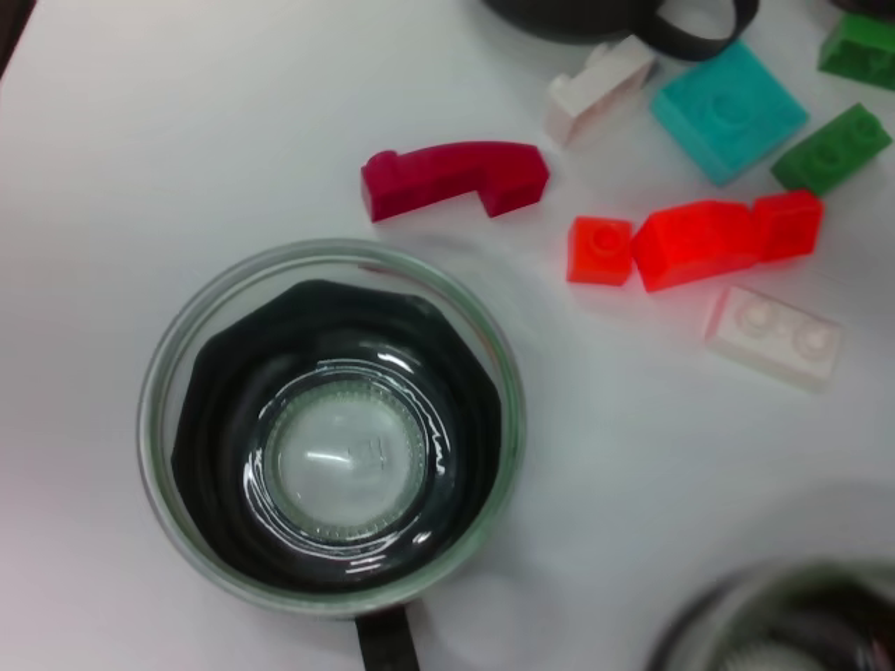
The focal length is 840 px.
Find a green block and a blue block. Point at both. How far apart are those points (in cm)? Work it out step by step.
Green block: at (821, 161), depth ≈ 23.6 cm
Blue block: at (729, 112), depth ≈ 23.8 cm
Gap in the image plane ≈ 2.9 cm
Depth gap = 23.8 - 23.6 = 0.2 cm
Straight-line distance = √(gap in the image plane² + depth gap²) = √(2.9² + 0.2²) = 2.9 cm
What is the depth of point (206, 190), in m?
0.23
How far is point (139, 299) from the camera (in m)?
0.22
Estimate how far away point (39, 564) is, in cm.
20.0
